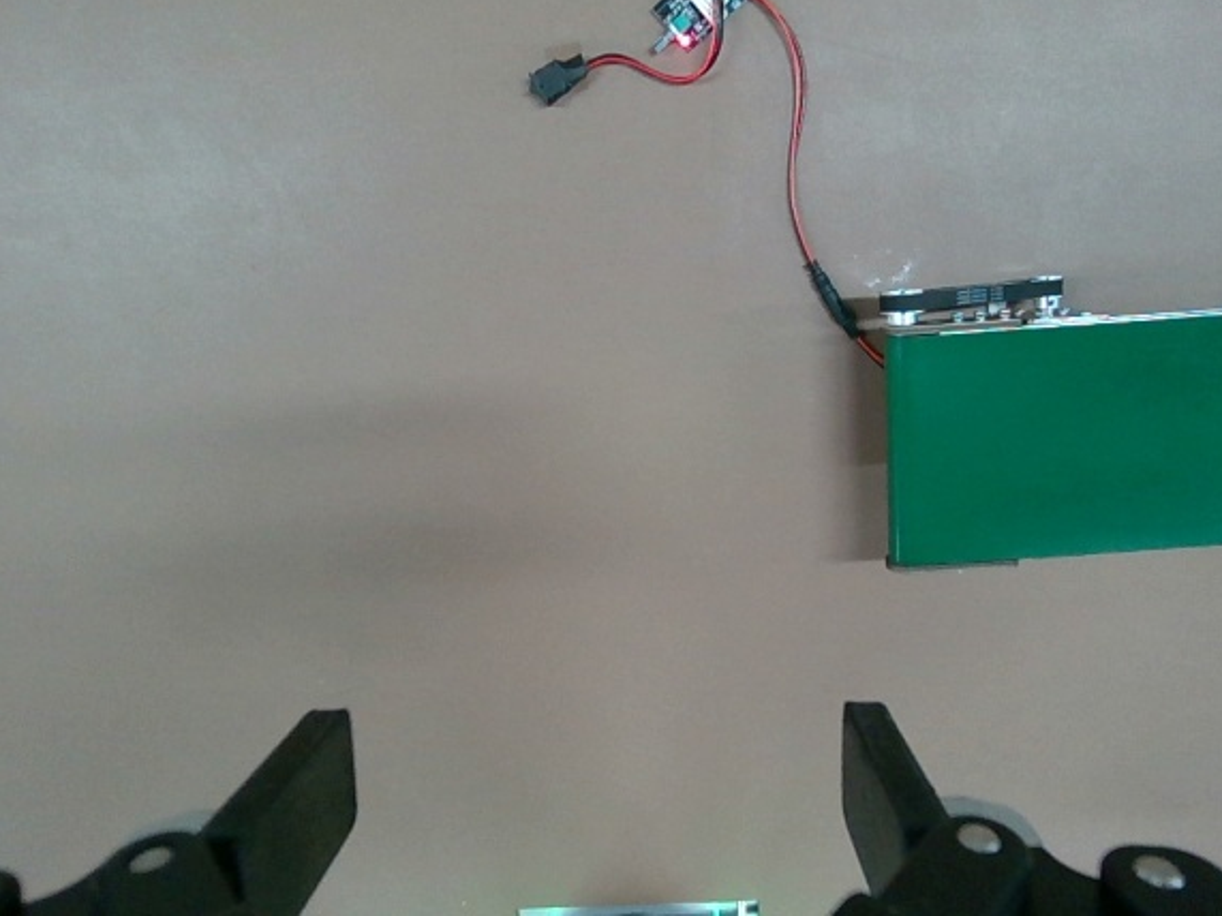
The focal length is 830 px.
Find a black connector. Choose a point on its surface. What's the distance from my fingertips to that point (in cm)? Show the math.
Where the fingertips would meet: at (603, 725), depth ≈ 16.4 cm
Black connector: at (555, 80), depth ≈ 52.8 cm
Ahead = object depth - fingertip depth = 52.8 - 16.4 = 36.4 cm
Right of the fingertips ≈ -5.3 cm
Down from the fingertips ≈ -27.4 cm
Distance = √(ahead² + right² + down²) = √(36.4² + (-5.3)² + (-27.4)²) = 45.9 cm
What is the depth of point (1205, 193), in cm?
54.7
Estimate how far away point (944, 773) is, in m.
0.636
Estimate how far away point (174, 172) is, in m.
0.553
